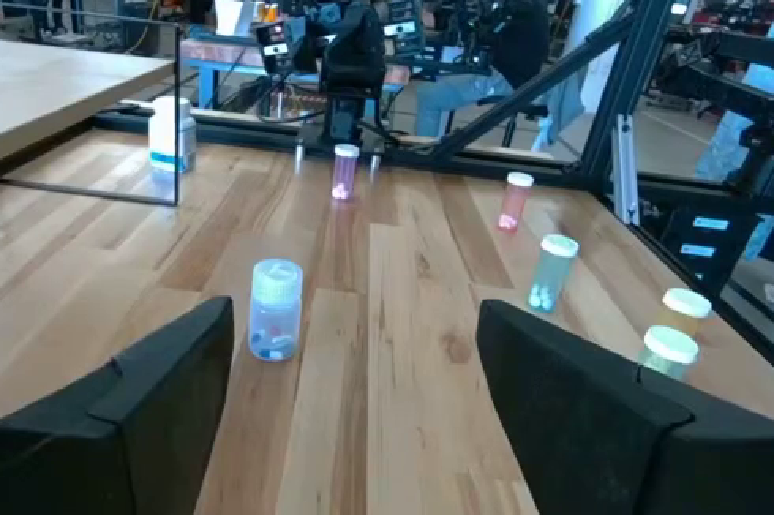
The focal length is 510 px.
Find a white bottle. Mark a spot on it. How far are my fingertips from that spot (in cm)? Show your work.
Where the fingertips would meet: pixel (367, 324), depth ≈ 11.0 cm
White bottle: pixel (275, 300), depth ≈ 31.6 cm
Forward = object depth − fingertip depth = 31.6 − 11.0 = 20.6 cm
Right of the fingertips ≈ -3.7 cm
Down from the fingertips ≈ 2.1 cm
Straight-line distance = √(forward² + right² + down²) = √(20.6² + (-3.7)² + 2.1²) = 21.0 cm
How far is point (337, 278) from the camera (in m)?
0.44
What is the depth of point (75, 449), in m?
0.05
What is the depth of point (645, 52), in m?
0.63
